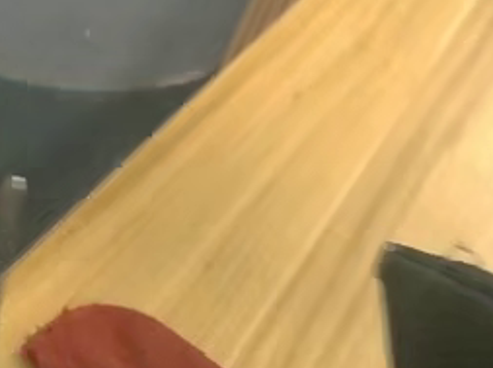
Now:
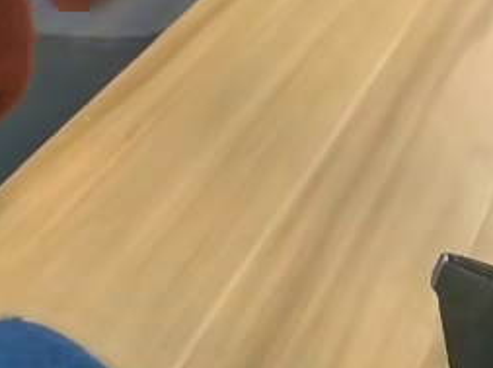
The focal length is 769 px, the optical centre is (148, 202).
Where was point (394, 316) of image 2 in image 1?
out of view
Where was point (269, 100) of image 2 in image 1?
[256, 200]
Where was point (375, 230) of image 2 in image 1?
[350, 334]
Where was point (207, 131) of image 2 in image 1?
[196, 230]
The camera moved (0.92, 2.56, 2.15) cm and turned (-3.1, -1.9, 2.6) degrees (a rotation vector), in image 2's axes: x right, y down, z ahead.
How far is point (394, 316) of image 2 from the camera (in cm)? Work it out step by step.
Same point in image 1: out of view, so can't triangulate
Depth ≈ 31.4 cm
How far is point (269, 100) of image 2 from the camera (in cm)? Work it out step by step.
Same point in image 1: (256, 200)
Lens distortion: small
Without the rotation = (256, 200) rotated by (3.1, 1.9, -2.6) degrees = (281, 153)
Parallax in y = 153 − 100 = 53 px
Pixels from centre = 153 − 202 = -49 px
Depth = (focal length × move down − pixels from centre × move ahead) ÷ parallax = (769 × 2.56 − (-49) × 2.15) ÷ 53 = (1968.64 − (-105.35)) ÷ 53 = 2073.99 ÷ 53 = 39.1 cm
